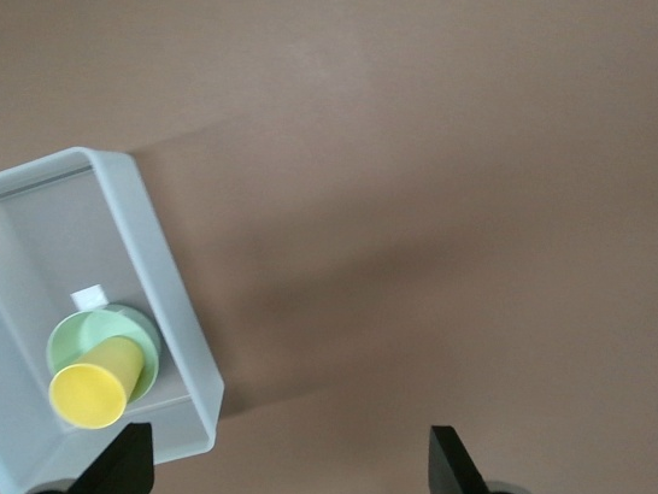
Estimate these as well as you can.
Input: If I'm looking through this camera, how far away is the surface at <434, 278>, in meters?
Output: Looks like 0.537 m.
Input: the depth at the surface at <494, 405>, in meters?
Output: Roughly 0.580 m from the viewpoint.
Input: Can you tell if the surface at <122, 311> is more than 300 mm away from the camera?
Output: Yes
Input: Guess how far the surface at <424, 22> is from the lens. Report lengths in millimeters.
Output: Maybe 468 mm.
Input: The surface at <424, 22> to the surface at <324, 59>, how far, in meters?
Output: Roughly 0.106 m in a straight line.
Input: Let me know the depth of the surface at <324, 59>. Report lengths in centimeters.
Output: Estimated at 47.5 cm.
